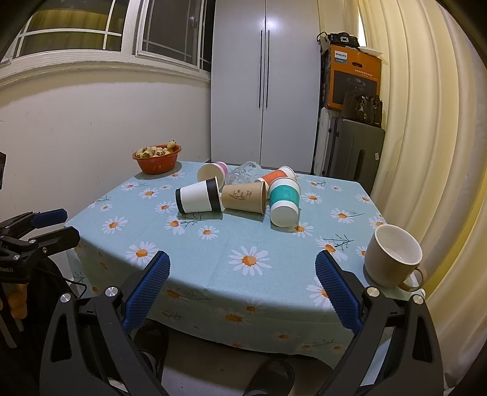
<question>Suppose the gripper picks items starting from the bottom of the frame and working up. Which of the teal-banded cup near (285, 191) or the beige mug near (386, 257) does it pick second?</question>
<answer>The teal-banded cup.</answer>
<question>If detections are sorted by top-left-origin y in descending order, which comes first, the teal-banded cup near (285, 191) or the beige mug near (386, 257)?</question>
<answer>The beige mug.</answer>
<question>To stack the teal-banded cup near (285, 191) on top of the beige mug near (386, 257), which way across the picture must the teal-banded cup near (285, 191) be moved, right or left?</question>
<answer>Right.</answer>
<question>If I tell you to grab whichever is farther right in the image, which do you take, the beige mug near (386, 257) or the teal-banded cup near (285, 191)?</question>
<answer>The beige mug.</answer>
